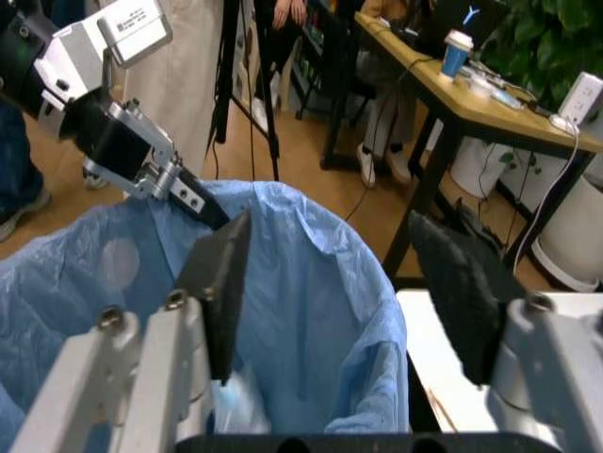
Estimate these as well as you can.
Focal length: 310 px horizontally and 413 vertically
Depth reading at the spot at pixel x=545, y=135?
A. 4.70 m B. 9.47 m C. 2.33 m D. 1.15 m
D. 1.15 m
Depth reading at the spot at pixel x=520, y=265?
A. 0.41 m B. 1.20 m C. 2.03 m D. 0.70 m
C. 2.03 m
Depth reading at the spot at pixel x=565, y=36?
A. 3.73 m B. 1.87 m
B. 1.87 m
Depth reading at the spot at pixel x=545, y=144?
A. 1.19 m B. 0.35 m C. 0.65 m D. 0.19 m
A. 1.19 m
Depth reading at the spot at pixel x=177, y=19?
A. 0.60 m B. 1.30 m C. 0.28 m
A. 0.60 m
